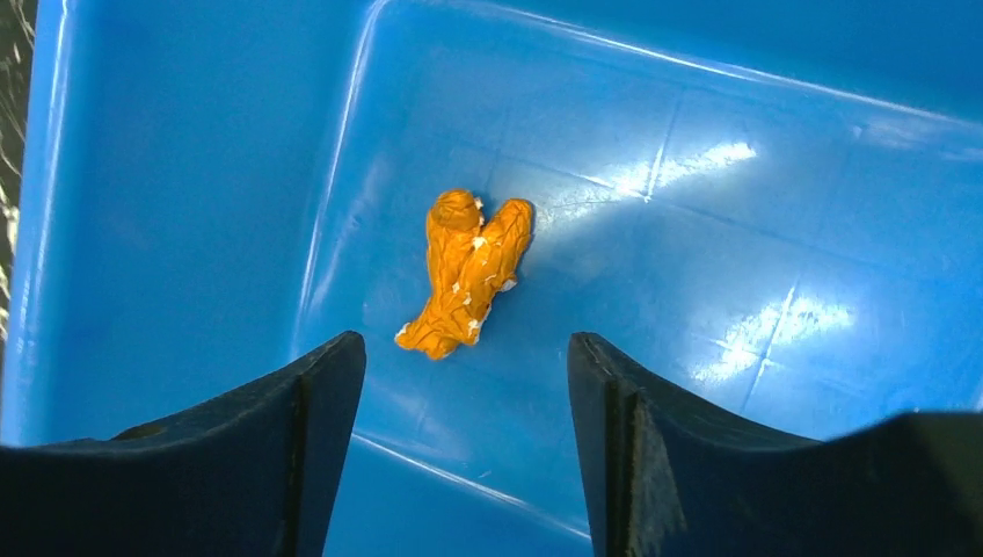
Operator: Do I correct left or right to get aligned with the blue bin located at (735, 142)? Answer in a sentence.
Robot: The lateral correction needed for the blue bin is to the right.
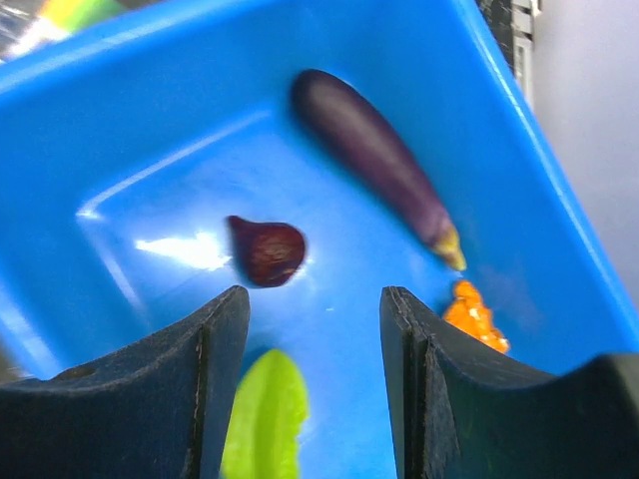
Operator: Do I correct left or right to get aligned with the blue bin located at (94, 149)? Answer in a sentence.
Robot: The lateral correction needed for the blue bin is to the left.
